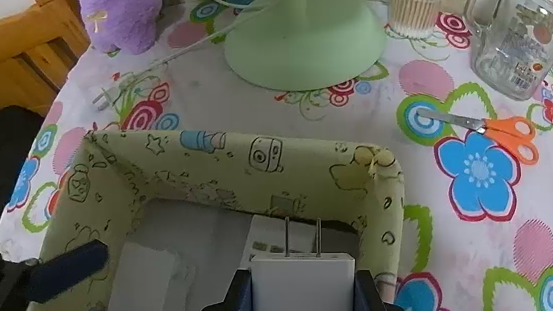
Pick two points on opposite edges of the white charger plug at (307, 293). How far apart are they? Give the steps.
Actual size ≈ 3.6 cm
Endpoints: (252, 293), (353, 293)
Size in pixels = 353 - 252 = 101 px
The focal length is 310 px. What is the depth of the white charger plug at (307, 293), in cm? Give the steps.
Distance from the camera = focal length · actual size / size in pixels = 310 · 3.6 / 101 = 11.0 cm
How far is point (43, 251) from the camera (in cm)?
14.0
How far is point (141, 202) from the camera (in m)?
0.226
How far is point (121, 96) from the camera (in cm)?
31.0
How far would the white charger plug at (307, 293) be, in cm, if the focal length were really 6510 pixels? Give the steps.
Distance from the camera = focal length · actual size / size in pixels = 6510 · 3.6 / 101 = 232.0 cm
